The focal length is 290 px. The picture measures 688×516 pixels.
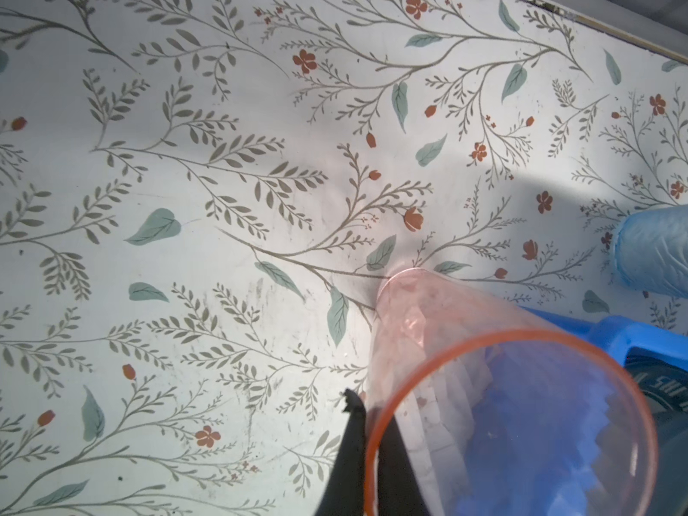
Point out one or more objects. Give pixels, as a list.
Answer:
- pink tumbler (471, 357)

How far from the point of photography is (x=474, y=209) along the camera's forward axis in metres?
0.222

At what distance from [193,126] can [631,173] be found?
358 mm

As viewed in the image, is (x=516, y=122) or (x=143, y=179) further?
(x=516, y=122)

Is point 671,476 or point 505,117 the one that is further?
point 505,117

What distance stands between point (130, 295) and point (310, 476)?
0.556ft

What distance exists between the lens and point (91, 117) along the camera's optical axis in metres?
0.191

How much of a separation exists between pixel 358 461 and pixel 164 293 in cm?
17.7

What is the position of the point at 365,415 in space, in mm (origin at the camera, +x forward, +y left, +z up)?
(87, -7, -44)

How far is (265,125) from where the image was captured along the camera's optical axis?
0.202m

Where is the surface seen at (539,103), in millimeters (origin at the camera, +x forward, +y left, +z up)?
(225, -162, 119)

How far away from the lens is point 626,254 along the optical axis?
22.7cm

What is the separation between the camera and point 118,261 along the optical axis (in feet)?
0.643

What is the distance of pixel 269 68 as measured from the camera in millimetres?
201

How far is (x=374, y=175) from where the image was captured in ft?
0.696

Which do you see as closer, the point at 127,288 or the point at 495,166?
the point at 127,288

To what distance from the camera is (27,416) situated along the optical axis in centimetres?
19.4

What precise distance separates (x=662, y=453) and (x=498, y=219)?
0.547 feet
